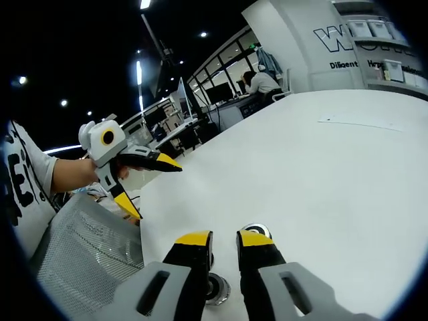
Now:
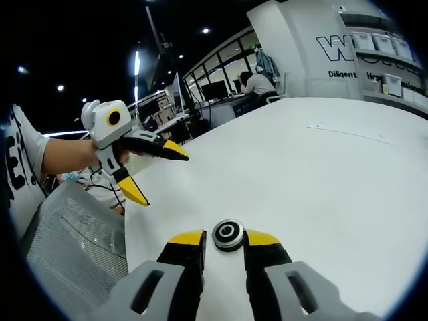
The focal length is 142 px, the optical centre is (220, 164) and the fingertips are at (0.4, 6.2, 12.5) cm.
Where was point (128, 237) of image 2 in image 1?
[143, 246]
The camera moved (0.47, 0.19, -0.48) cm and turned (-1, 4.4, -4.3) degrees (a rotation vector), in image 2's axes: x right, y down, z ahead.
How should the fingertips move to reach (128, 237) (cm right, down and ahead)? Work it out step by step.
Same point in image 1: (143, 246)
Lens distortion: too large to triangulate
Depth by eye: about 21.9 cm
Right of the camera: about -19.0 cm
Down from the camera: about 15.0 cm
From the fingertips = (right, down, depth) - fingertips = (-19.0, 15.0, 21.9) - (0.4, 6.2, 12.5) = (-19.4, 8.8, 9.4) cm
Between the fingers? no
